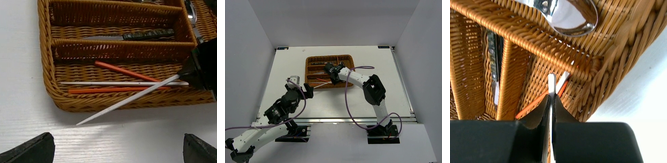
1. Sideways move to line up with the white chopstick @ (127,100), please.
Right 6 mm
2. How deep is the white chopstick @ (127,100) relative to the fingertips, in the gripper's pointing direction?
150 mm
